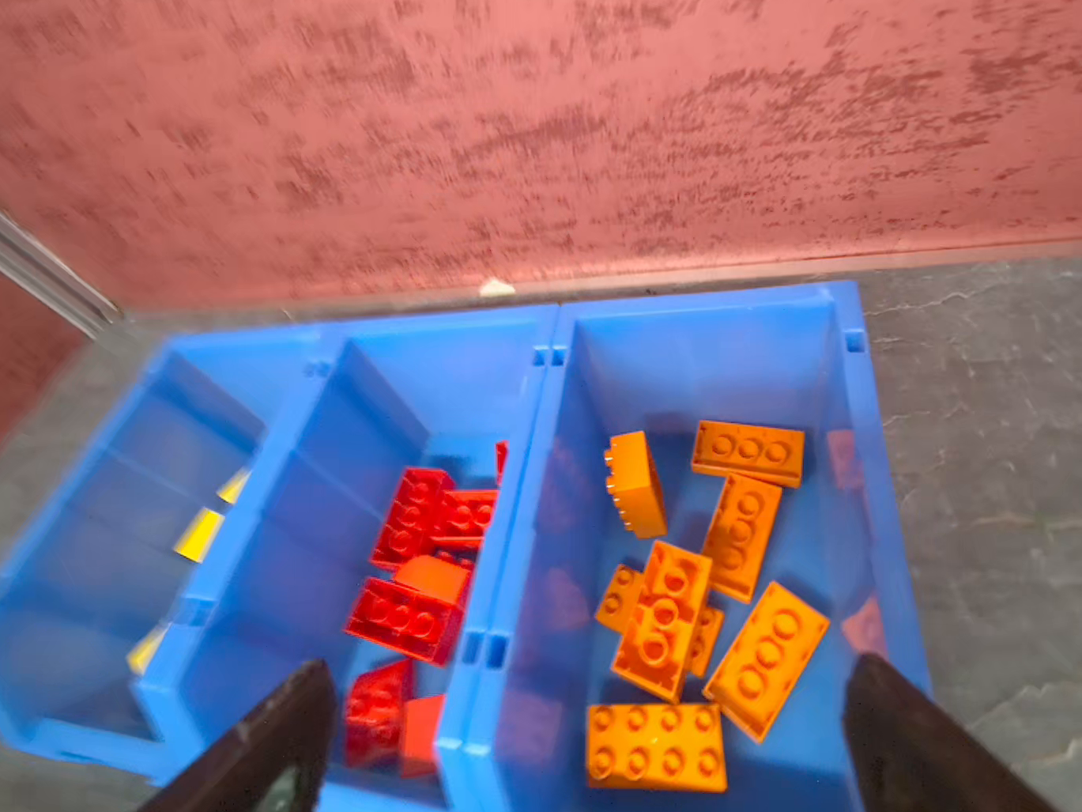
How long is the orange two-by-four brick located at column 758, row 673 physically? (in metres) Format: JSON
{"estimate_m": 0.065}

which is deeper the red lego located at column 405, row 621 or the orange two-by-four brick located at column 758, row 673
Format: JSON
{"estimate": "red lego"}

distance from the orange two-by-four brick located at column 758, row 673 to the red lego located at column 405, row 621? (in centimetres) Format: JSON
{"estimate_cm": 20.5}

